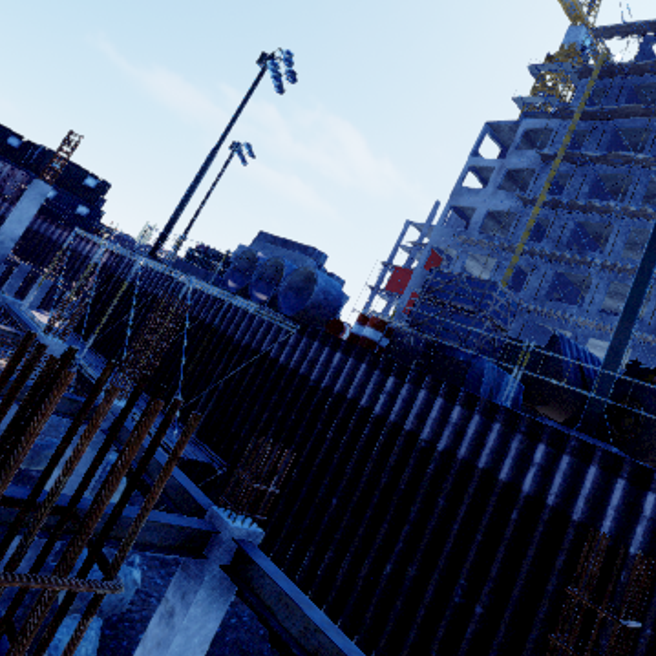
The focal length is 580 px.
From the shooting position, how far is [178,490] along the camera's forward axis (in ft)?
33.6

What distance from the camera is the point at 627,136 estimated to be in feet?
132

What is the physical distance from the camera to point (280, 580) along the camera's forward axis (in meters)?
8.00

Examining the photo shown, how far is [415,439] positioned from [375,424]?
1.13 metres

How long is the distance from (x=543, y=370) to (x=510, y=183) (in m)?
37.7

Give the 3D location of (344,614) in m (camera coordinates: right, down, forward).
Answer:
(0.42, 5.40, 12.21)

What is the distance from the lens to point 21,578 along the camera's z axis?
1863 mm

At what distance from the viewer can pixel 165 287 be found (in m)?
23.1

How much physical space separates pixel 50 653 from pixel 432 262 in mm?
70807

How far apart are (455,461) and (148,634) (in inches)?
225

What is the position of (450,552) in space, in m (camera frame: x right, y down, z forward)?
(2.29, 4.00, 11.09)

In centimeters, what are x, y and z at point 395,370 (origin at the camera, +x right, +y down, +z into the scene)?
(160, 91, 1356)

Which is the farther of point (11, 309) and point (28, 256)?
point (28, 256)

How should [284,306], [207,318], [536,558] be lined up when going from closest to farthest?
1. [536,558]
2. [284,306]
3. [207,318]

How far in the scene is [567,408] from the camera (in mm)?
15000

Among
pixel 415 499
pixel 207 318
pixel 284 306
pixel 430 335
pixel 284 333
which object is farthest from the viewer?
pixel 207 318

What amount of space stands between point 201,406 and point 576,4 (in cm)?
6377

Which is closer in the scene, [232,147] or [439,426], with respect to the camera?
[439,426]

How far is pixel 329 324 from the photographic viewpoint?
17301 mm

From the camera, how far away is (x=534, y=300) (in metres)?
39.1

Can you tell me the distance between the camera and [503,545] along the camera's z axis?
10388mm

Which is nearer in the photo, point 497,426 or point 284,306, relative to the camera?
point 497,426

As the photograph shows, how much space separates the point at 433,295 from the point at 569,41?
61.2 meters
